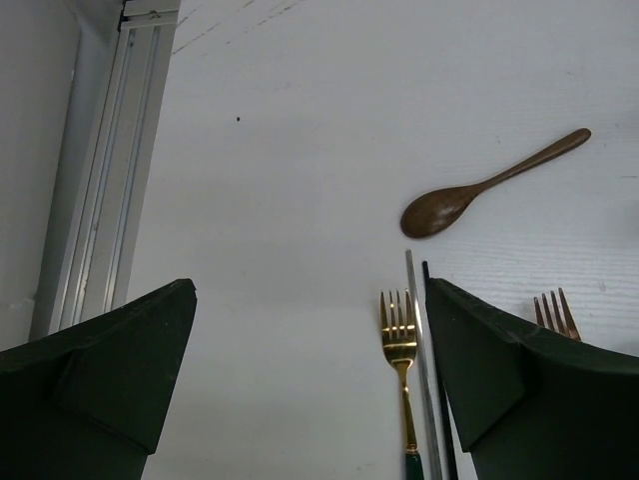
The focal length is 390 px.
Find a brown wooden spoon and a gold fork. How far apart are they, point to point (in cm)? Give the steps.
Brown wooden spoon: at (435, 210), depth ≈ 29.7 cm
Gold fork: at (397, 332), depth ≈ 28.4 cm
Difference in the image plane ≈ 9.5 cm
Depth difference = 29.7 - 28.4 = 1.3 cm
Straight-line distance = sqrt(difference in the image plane^2 + depth difference^2) = sqrt(9.5^2 + 1.3^2) = 9.6 cm
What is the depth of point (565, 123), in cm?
31.0
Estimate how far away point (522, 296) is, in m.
0.280
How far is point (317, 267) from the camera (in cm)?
30.9
